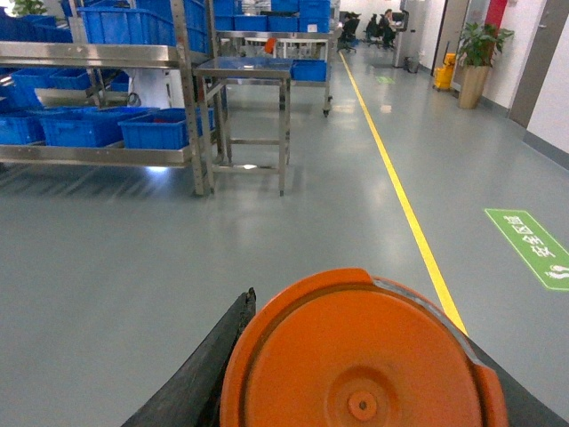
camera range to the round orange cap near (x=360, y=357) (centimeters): 6.6
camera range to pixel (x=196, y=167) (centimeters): 224.2
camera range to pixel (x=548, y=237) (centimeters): 202.6
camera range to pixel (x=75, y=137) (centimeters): 210.2
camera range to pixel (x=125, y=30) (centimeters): 175.0
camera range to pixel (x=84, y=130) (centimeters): 208.3
